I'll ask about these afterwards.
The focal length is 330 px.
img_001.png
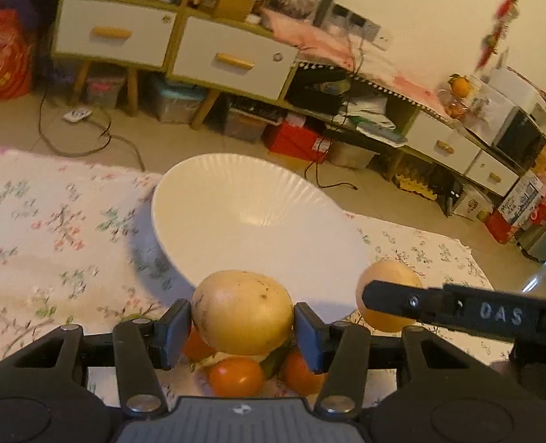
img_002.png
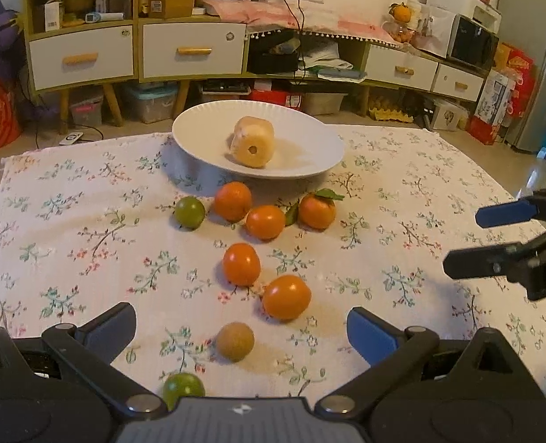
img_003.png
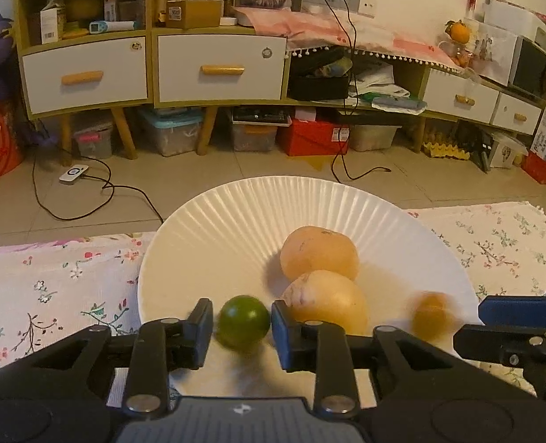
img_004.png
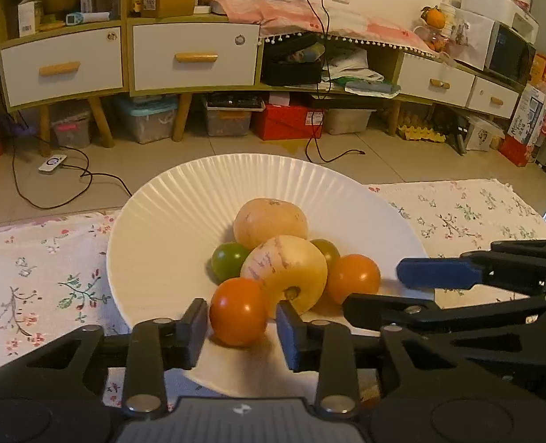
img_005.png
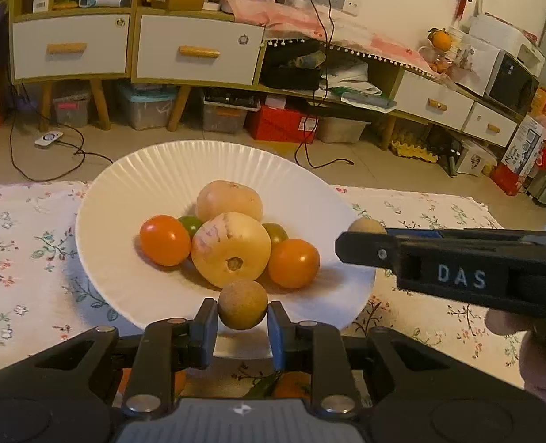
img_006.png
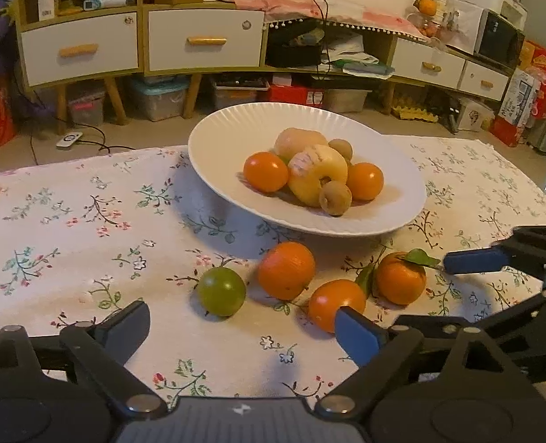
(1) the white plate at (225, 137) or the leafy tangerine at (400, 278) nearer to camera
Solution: leafy tangerine
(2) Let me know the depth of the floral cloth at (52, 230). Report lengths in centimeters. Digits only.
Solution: 21.5
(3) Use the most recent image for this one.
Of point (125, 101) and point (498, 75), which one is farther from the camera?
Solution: point (498, 75)
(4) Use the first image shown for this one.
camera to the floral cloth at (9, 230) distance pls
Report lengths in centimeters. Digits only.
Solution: 21.0
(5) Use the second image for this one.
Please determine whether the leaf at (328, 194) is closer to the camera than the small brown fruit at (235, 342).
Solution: nope
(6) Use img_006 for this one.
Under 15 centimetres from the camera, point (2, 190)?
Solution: nope
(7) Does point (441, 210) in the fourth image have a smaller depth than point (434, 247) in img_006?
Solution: nope
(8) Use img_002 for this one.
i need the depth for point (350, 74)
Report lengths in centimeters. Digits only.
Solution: 125.6
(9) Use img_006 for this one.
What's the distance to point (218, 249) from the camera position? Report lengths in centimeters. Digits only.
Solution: 23.5
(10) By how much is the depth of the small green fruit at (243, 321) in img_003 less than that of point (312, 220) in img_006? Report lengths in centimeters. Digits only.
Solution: 9.0
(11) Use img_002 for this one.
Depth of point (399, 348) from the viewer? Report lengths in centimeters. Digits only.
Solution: 8.3
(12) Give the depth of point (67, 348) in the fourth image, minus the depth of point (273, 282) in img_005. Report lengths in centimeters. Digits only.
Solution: -14.9
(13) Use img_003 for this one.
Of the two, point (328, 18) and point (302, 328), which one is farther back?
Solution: point (328, 18)
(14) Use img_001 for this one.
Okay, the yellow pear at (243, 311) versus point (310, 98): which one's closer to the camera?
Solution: yellow pear at (243, 311)
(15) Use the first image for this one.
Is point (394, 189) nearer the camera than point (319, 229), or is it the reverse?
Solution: point (319, 229)
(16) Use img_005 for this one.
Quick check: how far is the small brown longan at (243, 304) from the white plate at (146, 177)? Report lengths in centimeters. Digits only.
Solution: 15.5
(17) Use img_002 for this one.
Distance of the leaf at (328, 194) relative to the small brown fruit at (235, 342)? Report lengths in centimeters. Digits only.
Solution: 18.0
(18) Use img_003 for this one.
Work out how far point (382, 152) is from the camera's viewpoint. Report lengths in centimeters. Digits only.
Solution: 122.4
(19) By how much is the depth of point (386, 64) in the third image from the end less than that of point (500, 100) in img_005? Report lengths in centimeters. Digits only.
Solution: 16.5
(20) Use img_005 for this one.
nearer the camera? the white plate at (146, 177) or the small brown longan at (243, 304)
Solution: small brown longan
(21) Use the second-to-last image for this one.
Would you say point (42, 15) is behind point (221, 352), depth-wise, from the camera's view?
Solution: yep
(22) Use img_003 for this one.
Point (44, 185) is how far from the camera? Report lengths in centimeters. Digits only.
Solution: 80.7
